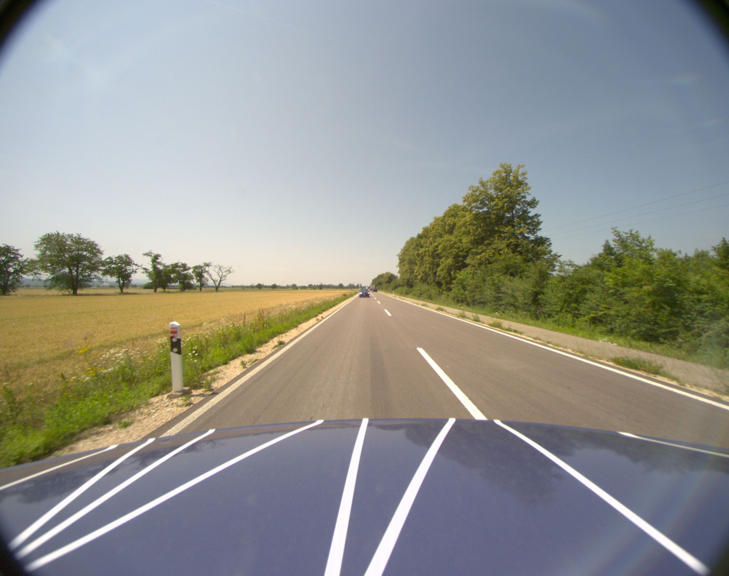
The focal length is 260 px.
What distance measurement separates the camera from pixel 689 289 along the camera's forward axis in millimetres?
7595

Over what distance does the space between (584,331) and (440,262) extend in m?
26.5

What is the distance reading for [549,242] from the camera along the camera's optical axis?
79.9 ft

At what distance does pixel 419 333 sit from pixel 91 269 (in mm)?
88730

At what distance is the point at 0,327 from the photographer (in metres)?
12.2

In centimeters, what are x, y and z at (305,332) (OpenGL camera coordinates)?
(-243, -169, -1028)

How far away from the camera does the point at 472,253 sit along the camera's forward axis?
96.8 ft

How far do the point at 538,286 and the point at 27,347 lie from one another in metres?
20.8

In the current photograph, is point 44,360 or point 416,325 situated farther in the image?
point 416,325

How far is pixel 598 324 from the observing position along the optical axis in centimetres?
1089

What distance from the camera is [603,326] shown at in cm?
1053

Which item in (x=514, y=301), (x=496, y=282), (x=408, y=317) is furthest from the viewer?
(x=496, y=282)

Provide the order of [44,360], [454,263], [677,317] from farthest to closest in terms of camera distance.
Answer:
1. [454,263]
2. [677,317]
3. [44,360]

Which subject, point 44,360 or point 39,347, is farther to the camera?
point 39,347

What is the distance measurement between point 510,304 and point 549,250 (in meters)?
11.6

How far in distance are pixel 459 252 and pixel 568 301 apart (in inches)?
754

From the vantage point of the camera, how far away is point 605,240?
35055 millimetres

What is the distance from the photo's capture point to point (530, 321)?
1414 centimetres

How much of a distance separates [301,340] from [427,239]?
41524 millimetres

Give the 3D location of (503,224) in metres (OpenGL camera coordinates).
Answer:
(13.55, 6.58, -25.22)

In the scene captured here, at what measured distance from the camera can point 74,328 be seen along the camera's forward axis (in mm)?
11780

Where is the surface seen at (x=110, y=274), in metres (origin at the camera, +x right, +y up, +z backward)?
(-65.30, 4.15, -65.57)

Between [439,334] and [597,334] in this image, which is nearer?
[439,334]
